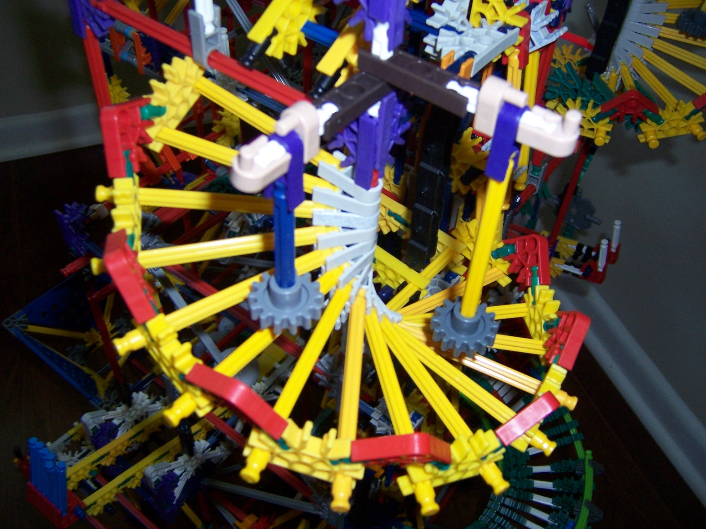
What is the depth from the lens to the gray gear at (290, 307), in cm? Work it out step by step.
Edges: (247, 299), (324, 299)
Actual span across the view ≈ 2.6 cm
Apparent span = 324 − 247 = 77 px
Focal length ≈ 670 px
Depth = focal length × actual span / apparent span = 670 × 2.6 / 77 = 22.6 cm
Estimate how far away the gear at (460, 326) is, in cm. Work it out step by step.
Edges: (430, 326), (498, 326)
Actual span across the view ≈ 2.6 cm
Apparent span = 498 − 430 = 68 px
Depth = focal length × actual span / apparent span = 670 × 2.6 / 68 = 25.6 cm
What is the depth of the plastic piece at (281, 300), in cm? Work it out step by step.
Edges: (247, 300), (324, 300)
Actual span across the view ≈ 2.6 cm
Apparent span = 324 − 247 = 77 px
Depth = focal length × actual span / apparent span = 670 × 2.6 / 77 = 22.6 cm
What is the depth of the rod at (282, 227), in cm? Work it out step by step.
Edges: (281, 180), (284, 288)
Actual span across the view ≈ 3.3 cm
Apparent span = √((284 − 281)² + (288 − 180)²) = 108 px
Depth = focal length × actual span / apparent span = 670 × 3.3 / 108 = 20.5 cm
